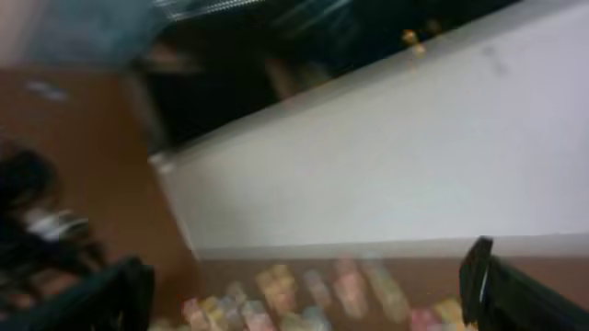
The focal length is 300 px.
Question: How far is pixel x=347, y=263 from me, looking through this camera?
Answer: Roughly 63.6 centimeters from the viewpoint.

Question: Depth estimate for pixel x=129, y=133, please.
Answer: 88.2 centimeters from the camera.

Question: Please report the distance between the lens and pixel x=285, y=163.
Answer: It's roughly 78.2 centimeters from the lens.

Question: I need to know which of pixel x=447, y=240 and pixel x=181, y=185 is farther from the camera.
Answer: It would be pixel x=181, y=185.

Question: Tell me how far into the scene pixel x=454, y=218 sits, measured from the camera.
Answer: Its depth is about 59.5 centimeters.

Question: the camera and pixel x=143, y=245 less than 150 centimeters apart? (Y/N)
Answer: Y.

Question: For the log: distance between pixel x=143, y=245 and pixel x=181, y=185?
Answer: roughly 24.8 centimeters

